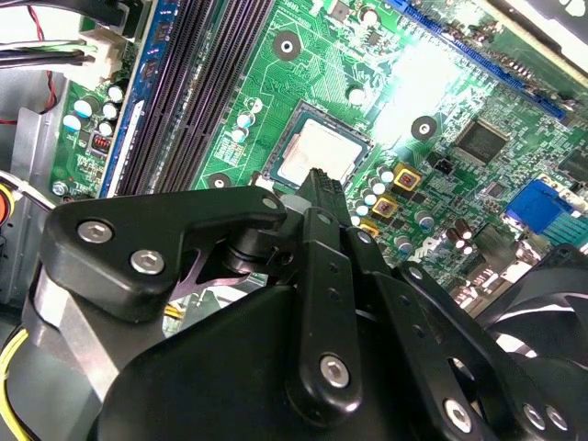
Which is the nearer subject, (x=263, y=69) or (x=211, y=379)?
(x=211, y=379)

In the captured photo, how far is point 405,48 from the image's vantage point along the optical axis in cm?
15.8

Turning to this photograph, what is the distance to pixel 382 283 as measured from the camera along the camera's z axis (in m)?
0.099

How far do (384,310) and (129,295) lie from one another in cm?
5.9

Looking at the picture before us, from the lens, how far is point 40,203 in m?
0.185

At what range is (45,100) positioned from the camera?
18.0 cm

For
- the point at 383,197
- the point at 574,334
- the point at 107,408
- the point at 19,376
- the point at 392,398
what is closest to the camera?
the point at 107,408

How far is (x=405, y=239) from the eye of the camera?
21.0cm

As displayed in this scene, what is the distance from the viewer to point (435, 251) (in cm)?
21.5

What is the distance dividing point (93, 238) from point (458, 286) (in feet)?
0.709

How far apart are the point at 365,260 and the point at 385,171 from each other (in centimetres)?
8.2

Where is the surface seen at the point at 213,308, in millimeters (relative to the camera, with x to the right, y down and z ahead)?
(-45, 51, 205)

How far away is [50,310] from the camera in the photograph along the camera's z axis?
2.89 inches

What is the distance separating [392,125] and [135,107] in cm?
11.6

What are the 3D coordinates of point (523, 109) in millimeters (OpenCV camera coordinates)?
(110, -52, 172)

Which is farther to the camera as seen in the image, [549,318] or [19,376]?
[19,376]

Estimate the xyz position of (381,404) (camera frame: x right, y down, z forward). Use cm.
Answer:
(1.7, 3.7, 7.1)

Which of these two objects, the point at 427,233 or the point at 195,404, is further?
the point at 427,233

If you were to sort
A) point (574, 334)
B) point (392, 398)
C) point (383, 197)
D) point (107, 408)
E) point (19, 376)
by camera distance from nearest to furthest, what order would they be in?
point (107, 408) → point (392, 398) → point (574, 334) → point (383, 197) → point (19, 376)

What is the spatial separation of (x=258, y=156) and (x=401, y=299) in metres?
0.113

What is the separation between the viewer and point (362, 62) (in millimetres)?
161

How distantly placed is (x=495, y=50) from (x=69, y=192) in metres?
0.208

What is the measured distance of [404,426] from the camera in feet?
0.224
